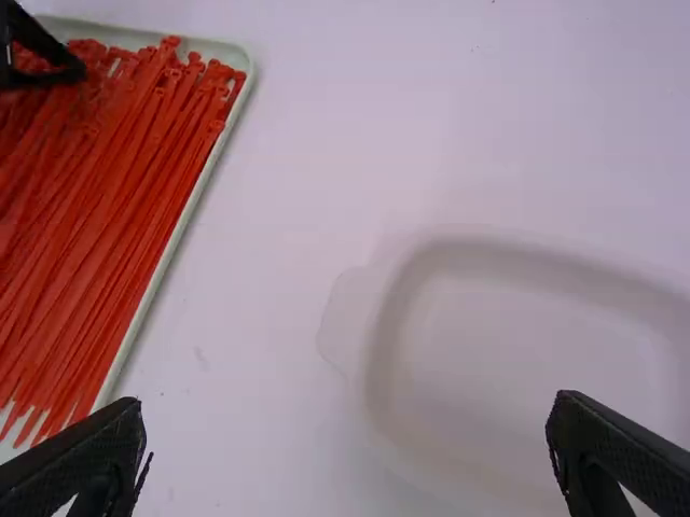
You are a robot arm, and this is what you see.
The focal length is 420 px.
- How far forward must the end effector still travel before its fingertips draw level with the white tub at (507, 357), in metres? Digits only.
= 0.134
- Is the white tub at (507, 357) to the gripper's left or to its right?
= right
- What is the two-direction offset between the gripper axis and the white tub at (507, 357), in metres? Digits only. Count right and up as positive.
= (0.095, -0.088)
